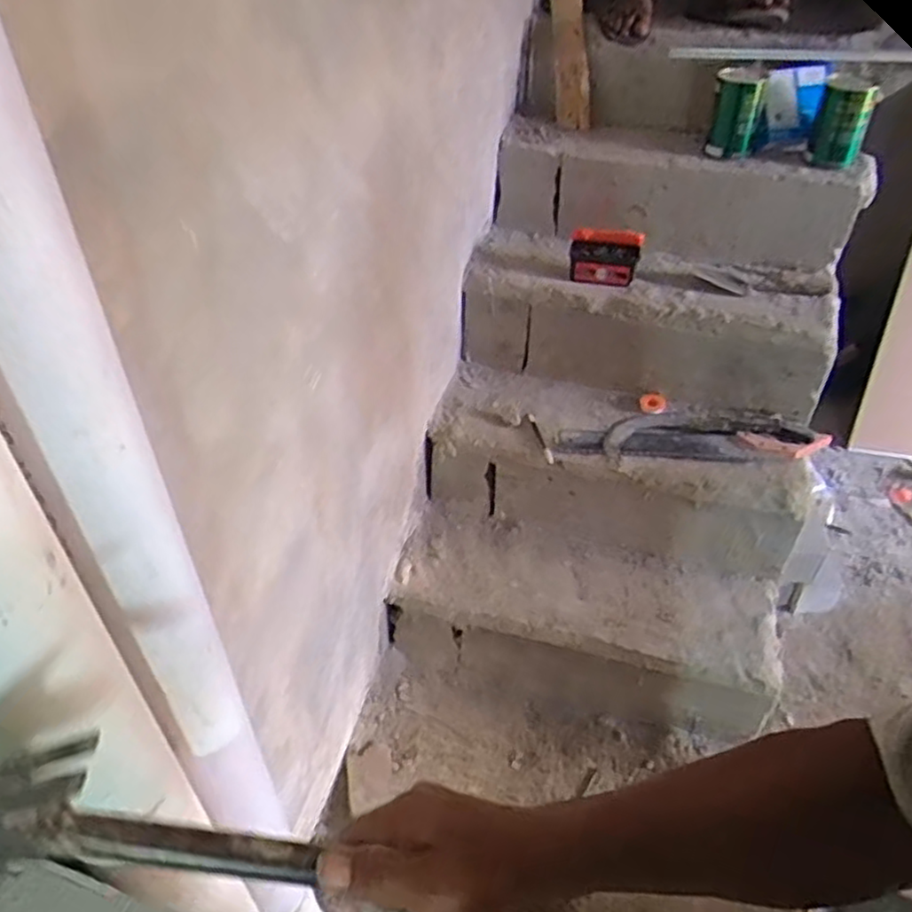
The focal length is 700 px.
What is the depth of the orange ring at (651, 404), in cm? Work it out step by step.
Endpoints: (638, 403), (667, 403)
Actual span ~ 6.3 cm
Apparent span = 667 - 638 = 29 px
Depth = focal length * actual span / apparent span = 700 * 6.3 / 29 = 152.1 cm
